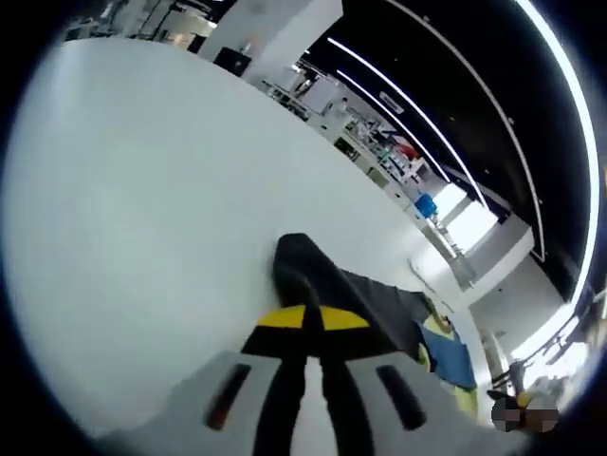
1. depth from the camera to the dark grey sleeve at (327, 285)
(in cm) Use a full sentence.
The camera sees the dark grey sleeve at (327, 285) at a depth of 17.9cm.
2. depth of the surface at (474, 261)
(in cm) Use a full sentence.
The camera sees the surface at (474, 261) at a depth of 324.2cm.
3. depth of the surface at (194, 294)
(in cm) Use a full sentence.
The camera sees the surface at (194, 294) at a depth of 11.4cm.
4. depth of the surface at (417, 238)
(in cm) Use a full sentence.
The camera sees the surface at (417, 238) at a depth of 77.4cm.
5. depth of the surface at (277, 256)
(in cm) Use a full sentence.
The camera sees the surface at (277, 256) at a depth of 17.5cm.
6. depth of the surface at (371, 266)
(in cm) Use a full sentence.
The camera sees the surface at (371, 266) at a depth of 30.7cm.
